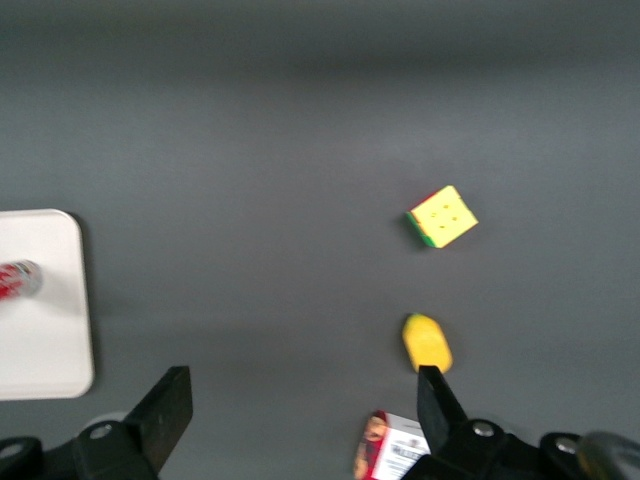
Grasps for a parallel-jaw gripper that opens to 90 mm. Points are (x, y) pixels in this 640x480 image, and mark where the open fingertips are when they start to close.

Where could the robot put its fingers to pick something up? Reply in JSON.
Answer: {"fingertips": [[422, 188], [453, 246]]}

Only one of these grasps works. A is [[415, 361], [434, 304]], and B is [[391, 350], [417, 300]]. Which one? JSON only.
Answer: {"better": "A", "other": "slips"}

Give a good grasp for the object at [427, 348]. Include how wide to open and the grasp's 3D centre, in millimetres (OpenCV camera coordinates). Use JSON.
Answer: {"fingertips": [[418, 357], [438, 312]], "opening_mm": 66, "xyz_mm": [139, 126, 514]}

